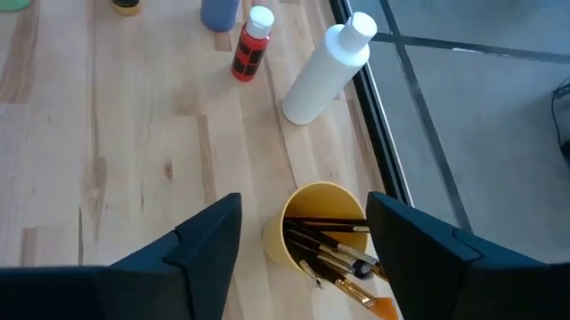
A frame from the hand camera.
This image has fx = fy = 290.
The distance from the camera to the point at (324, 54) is 28.0cm.
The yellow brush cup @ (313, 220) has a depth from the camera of 29.2cm.
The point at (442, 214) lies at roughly 150.4cm from the camera.
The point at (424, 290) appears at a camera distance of 7.3cm.
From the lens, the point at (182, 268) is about 5.8cm away.
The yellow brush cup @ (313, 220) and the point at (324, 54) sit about 16.4cm from each other.
